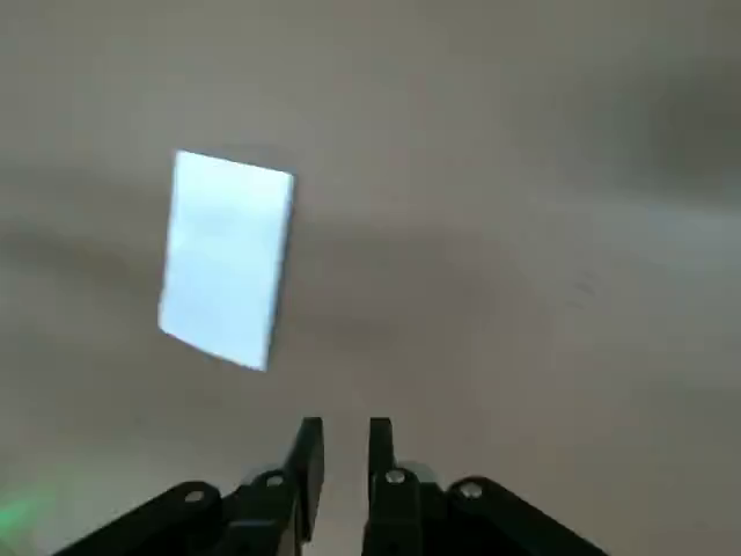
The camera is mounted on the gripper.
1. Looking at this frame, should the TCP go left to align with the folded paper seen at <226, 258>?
yes
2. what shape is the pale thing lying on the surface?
roughly a rectangle
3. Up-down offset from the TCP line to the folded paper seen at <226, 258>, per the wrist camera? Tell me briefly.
Around 38 millimetres up, I think.
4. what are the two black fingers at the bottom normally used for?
gripping and picking things up
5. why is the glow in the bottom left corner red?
it's not red, it's green
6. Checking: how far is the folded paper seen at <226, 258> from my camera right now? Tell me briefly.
499 millimetres.
